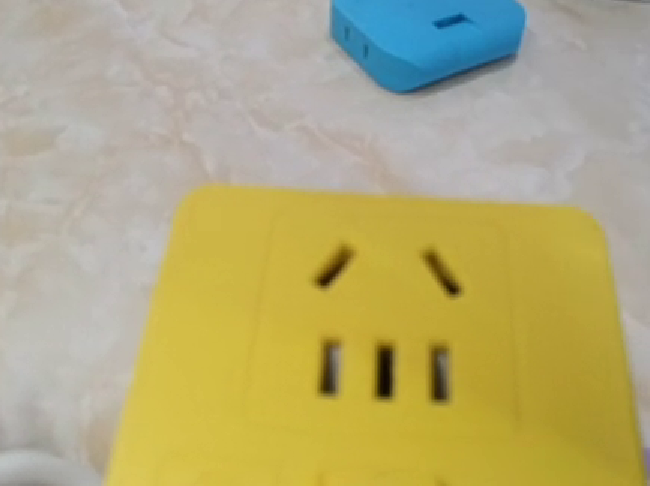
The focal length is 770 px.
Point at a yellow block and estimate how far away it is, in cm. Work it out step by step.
Position in the image: (346, 344)
Opposite edges: (144, 341), (622, 341)
Span in pixels = 622 - 144 = 478 px
True span ≈ 5.5 cm
Depth = focal length × true span / span in pixels = 770 × 5.5 / 478 = 8.9 cm
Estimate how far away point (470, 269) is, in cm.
9.2
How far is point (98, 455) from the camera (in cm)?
16.3
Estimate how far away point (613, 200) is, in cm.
23.6
